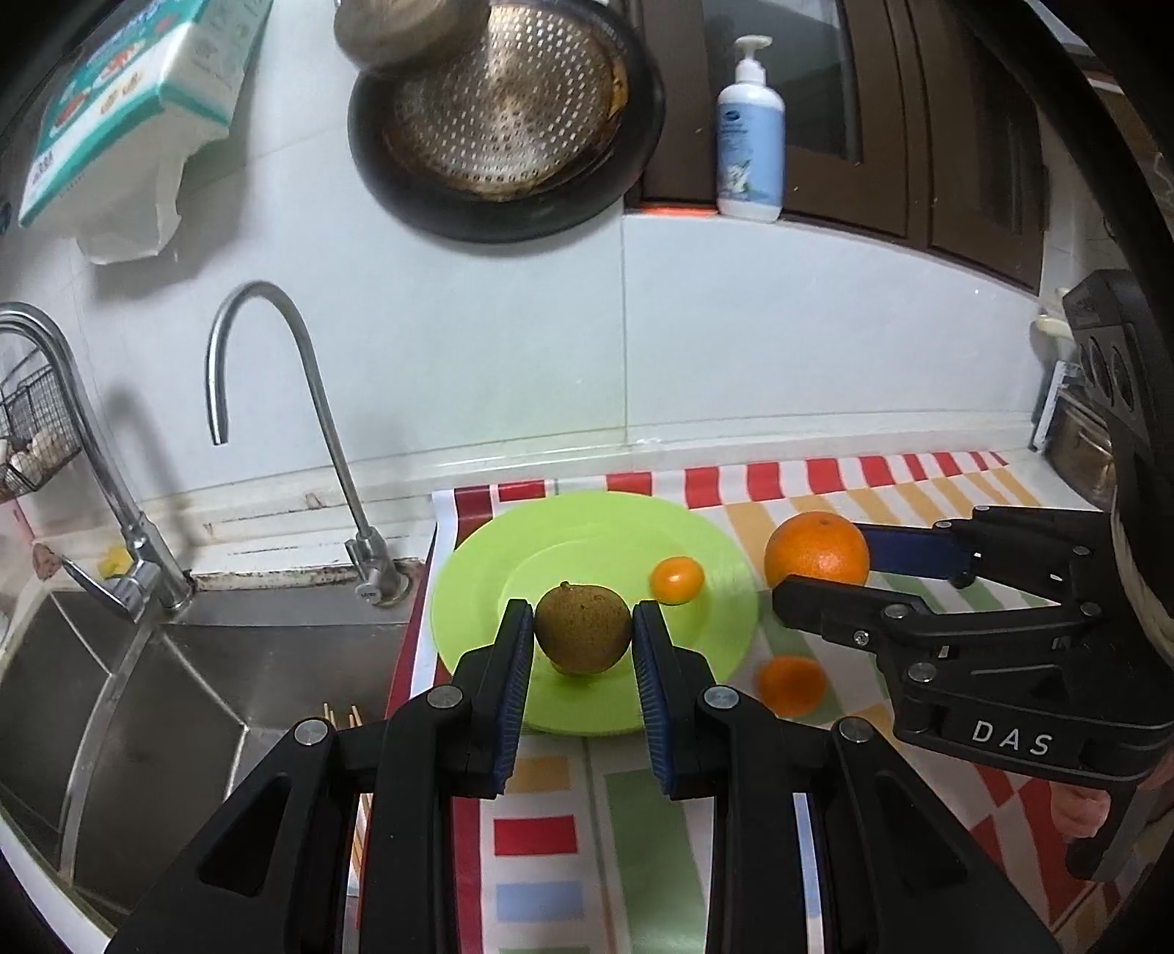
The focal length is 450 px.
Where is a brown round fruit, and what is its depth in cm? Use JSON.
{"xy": [582, 627], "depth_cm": 11.2}
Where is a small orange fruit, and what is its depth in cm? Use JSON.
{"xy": [676, 579], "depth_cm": 28.3}
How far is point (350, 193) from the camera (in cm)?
24.8
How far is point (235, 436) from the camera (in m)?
0.340
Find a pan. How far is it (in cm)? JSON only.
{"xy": [507, 118], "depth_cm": 20.6}
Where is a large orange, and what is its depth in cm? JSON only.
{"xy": [815, 551], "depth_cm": 13.5}
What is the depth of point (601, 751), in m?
0.215
